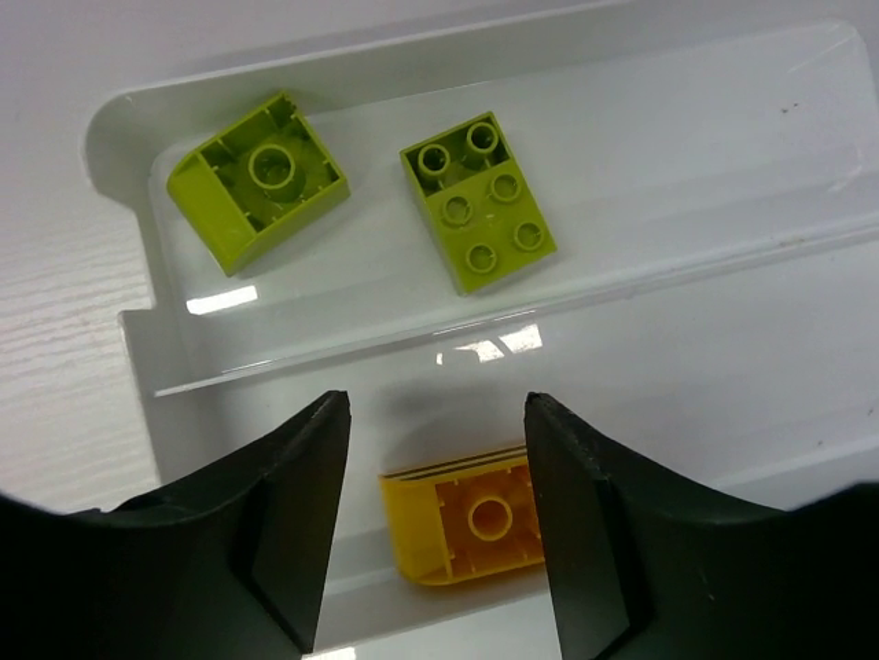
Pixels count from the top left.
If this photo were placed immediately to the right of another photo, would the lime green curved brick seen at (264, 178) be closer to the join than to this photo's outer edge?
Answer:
yes
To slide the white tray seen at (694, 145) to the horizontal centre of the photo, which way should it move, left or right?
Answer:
left
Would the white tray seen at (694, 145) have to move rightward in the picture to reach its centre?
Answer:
no
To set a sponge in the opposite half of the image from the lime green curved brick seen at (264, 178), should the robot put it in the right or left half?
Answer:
right
